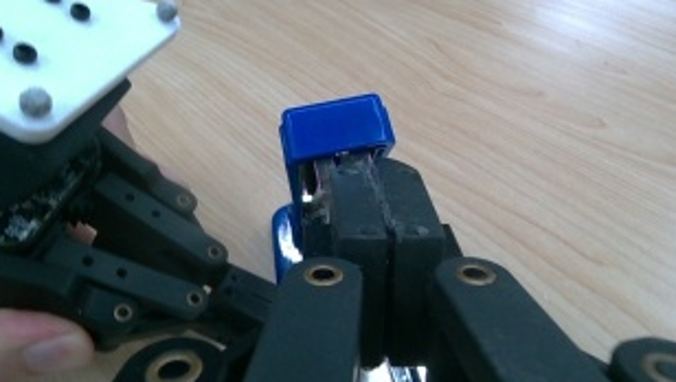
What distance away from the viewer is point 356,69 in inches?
13.11

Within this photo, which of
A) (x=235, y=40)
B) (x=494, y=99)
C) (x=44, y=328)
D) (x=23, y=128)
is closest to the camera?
(x=23, y=128)

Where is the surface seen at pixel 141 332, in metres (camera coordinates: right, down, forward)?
(-0.059, 0.043, 0.144)

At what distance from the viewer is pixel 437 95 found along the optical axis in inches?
12.14

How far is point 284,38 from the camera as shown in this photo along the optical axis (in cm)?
36.5

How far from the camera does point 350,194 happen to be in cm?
8.8

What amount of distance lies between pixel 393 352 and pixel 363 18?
1.136 ft

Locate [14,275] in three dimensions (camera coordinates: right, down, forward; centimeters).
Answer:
(-8.1, 2.1, 11.8)

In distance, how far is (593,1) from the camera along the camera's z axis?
15.37 inches

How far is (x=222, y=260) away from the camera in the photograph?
16.3 cm

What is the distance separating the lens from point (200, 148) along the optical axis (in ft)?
0.923

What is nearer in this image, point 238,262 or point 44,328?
point 44,328

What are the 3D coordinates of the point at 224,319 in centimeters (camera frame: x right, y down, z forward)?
(-3.7, 4.2, 15.7)

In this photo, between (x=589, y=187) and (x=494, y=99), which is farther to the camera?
(x=494, y=99)

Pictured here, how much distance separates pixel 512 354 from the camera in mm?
54

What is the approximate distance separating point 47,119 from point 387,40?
0.301 m

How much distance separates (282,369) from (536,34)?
370 mm

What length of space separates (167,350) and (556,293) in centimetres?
19.0

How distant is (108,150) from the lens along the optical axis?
0.509 feet

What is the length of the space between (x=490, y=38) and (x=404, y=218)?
318 mm

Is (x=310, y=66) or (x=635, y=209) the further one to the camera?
(x=310, y=66)

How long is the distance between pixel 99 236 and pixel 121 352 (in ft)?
0.213

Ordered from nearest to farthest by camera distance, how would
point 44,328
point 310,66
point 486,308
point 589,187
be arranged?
1. point 486,308
2. point 44,328
3. point 589,187
4. point 310,66
